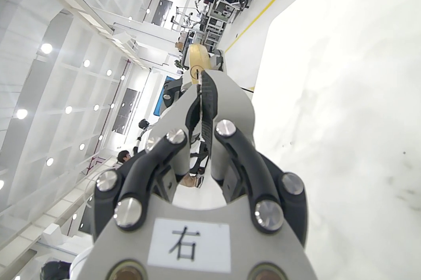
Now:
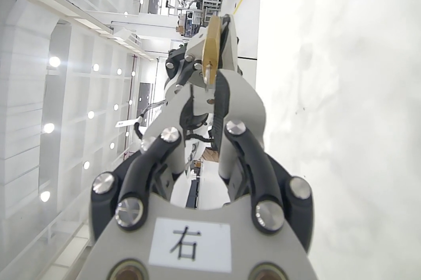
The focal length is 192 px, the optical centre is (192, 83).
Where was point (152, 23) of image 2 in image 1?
[153, 33]
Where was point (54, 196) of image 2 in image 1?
[7, 188]
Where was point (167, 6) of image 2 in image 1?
[172, 21]
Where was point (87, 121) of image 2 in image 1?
[63, 116]
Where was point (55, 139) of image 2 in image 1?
[24, 127]
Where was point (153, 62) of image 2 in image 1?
[145, 70]
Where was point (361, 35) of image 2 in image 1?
[346, 90]
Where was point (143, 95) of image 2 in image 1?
[127, 101]
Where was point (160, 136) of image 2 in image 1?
moved
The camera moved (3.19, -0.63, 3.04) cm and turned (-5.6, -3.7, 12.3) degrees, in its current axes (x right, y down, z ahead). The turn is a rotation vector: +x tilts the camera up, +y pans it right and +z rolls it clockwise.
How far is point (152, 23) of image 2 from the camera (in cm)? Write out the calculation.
In image 1: (153, 33)
Lens distortion: small
With the camera's turn undone = (153, 33) rotated by (5.6, 3.7, -12.3) degrees = (153, 22)
Shift in x = 153 - 152 = 1 px, too small to triangulate
Estimated depth: about 629.5 cm
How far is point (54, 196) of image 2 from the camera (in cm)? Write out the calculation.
In image 1: (7, 188)
Lens distortion: too large to triangulate
Estimated depth: about 467.5 cm
